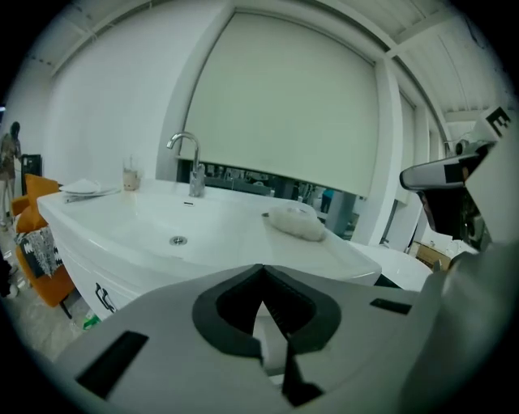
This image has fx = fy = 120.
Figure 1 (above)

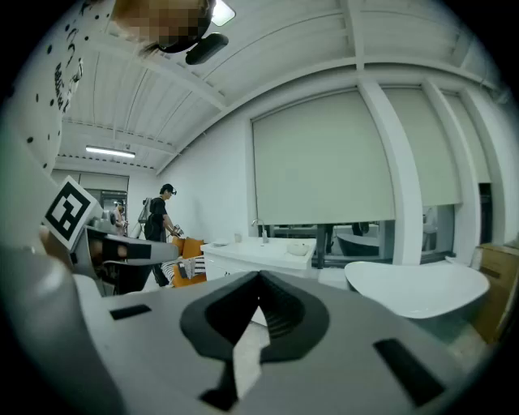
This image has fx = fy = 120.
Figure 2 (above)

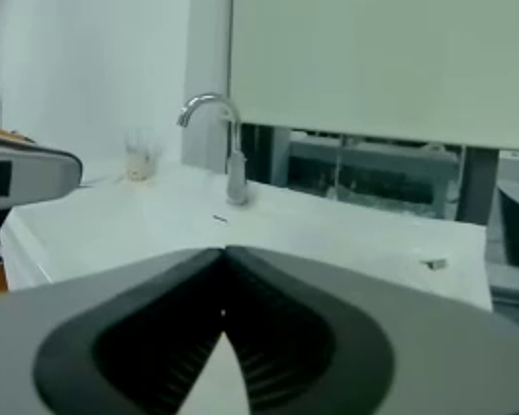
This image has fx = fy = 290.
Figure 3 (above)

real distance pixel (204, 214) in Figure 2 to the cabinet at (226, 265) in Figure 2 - 1173 millimetres
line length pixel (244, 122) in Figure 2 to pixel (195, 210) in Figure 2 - 1654 millimetres
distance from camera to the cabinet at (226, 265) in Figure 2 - 984 millimetres
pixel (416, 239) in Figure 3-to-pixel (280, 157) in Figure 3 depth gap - 817 millimetres
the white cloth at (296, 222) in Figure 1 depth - 330 millimetres
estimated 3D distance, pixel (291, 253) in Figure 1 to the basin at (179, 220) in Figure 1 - 443 millimetres
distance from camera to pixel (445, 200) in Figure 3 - 1169 millimetres
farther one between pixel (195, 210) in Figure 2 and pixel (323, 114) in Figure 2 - pixel (195, 210) in Figure 2
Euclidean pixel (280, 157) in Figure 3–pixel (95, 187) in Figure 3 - 832 millimetres
